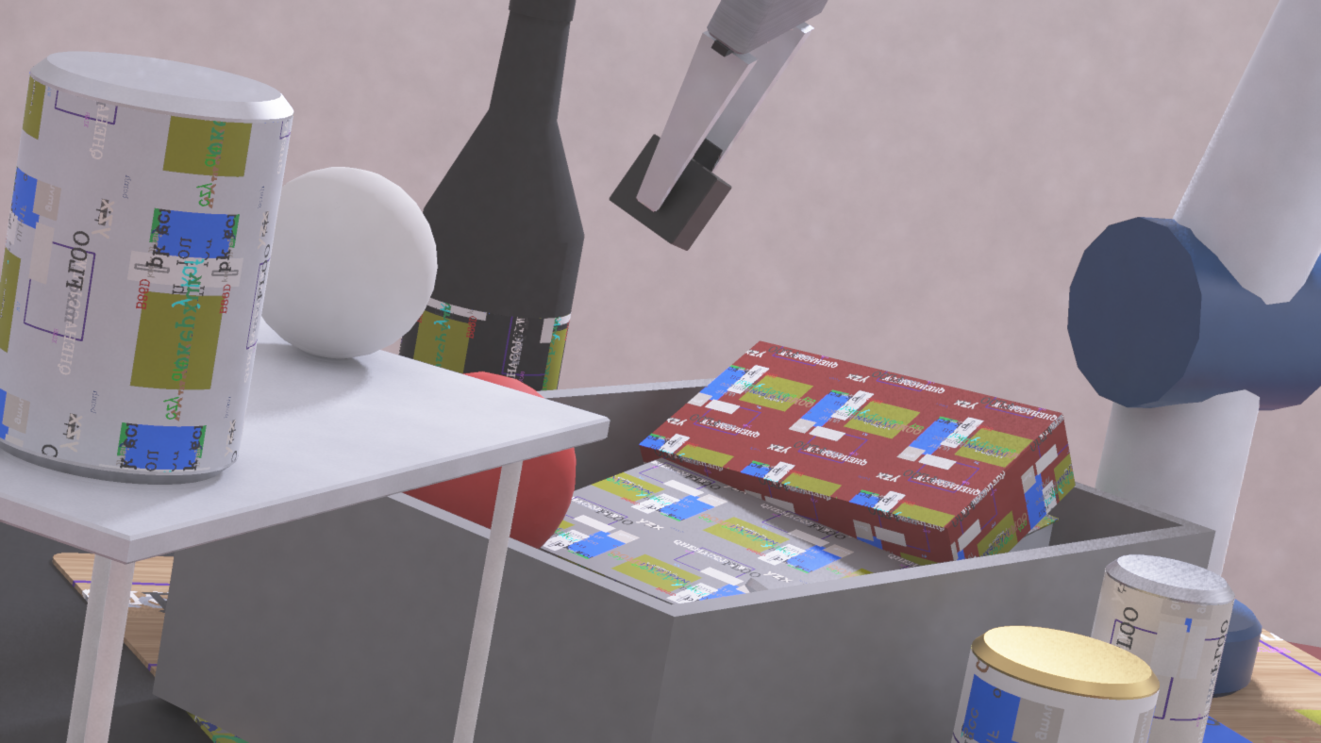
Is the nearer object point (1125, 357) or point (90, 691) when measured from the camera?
point (90, 691)

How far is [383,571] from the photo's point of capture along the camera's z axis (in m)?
1.286

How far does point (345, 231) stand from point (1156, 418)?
66.0 centimetres

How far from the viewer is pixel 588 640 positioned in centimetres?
122.0

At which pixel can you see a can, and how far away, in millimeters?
(137,265), 907 millimeters

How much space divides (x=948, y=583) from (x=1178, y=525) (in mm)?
197

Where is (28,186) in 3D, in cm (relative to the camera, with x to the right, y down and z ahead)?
(-17.5, -5.1, 91.7)

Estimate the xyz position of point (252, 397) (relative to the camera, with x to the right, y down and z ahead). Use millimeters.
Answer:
(-129, 8, 1050)

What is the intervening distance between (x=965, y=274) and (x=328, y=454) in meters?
3.307

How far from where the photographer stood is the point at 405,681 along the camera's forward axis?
1.282 meters

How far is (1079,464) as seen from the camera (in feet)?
14.168

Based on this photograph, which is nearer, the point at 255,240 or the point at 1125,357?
the point at 255,240

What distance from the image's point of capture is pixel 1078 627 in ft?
4.642

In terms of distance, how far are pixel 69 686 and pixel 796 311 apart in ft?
9.629

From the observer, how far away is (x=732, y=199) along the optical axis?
4238mm

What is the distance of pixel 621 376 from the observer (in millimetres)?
4285

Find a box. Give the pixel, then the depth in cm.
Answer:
(874, 453), 146.1 cm

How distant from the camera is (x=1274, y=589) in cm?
435.8

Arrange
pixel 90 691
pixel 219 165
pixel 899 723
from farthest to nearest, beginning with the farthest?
pixel 899 723
pixel 90 691
pixel 219 165
